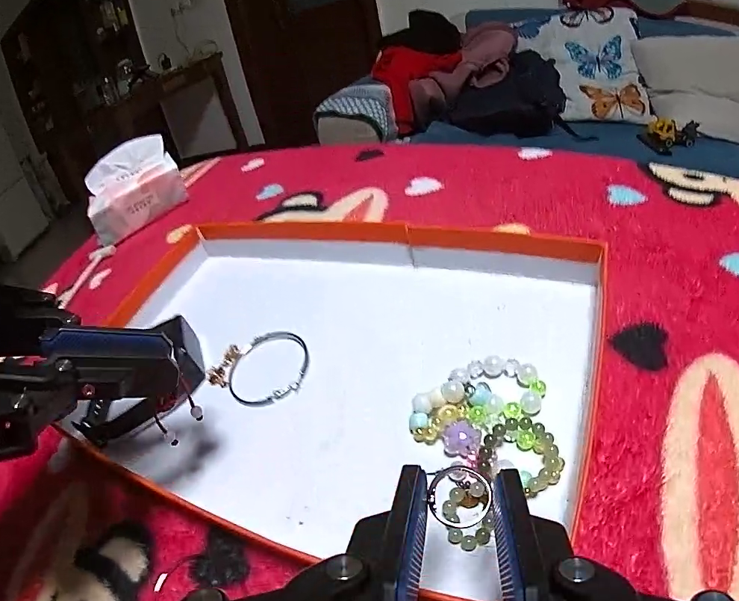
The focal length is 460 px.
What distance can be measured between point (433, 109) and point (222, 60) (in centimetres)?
163.0

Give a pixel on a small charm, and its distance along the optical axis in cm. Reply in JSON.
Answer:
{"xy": [464, 501], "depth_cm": 16.5}

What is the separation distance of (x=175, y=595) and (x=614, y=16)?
1.823 metres

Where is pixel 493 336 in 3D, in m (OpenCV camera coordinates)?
(0.063, 0.018, 0.228)

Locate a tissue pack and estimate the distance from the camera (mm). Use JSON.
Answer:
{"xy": [134, 196], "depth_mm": 474}

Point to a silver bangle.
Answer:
[272, 368]

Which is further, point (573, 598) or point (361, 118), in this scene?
point (361, 118)

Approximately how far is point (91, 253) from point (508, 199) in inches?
18.33

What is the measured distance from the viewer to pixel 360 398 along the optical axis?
220 mm

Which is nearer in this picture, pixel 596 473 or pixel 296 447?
pixel 596 473

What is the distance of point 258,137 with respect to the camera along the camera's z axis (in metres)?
2.598

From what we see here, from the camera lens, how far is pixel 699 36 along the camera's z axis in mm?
1095

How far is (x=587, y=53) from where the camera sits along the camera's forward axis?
1305 millimetres

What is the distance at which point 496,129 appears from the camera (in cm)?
129.0

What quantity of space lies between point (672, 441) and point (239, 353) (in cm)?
23.5

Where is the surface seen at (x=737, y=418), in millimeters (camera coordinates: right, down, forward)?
(165, 50, 152)

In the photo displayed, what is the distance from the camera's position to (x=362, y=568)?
0.249 ft

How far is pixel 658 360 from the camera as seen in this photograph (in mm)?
191

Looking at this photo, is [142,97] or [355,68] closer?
[142,97]

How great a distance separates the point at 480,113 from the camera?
1293 millimetres
